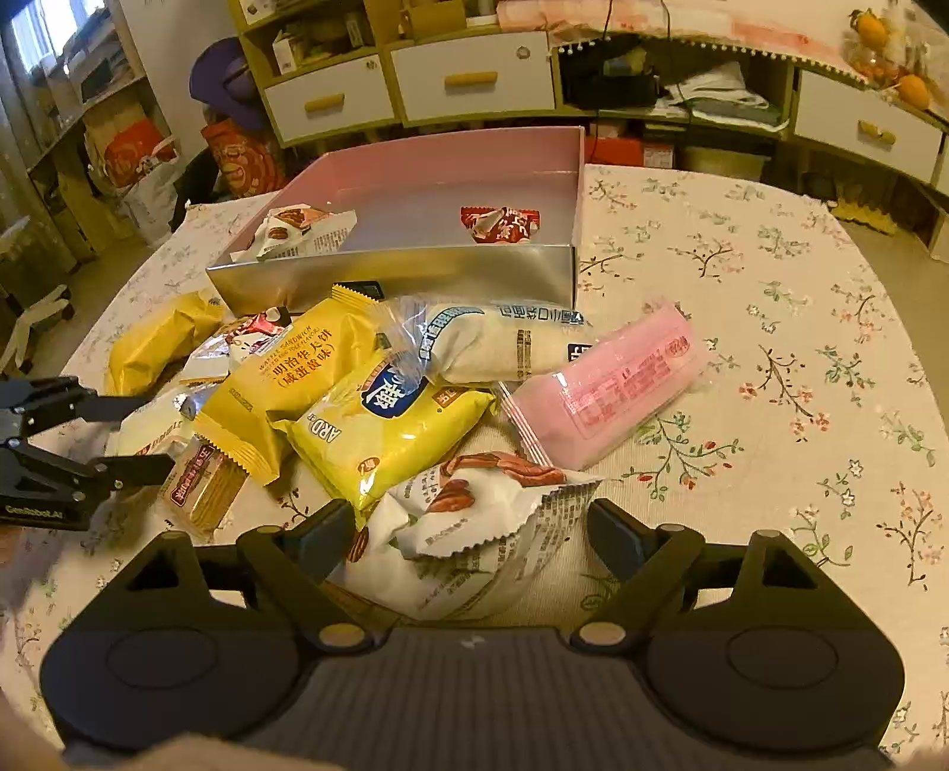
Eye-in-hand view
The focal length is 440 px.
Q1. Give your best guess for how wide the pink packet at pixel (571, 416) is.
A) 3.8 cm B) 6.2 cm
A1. A

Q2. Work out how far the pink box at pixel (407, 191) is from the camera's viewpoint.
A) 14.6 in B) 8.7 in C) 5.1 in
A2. A

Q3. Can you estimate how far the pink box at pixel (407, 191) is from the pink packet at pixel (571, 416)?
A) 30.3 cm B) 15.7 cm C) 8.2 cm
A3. A

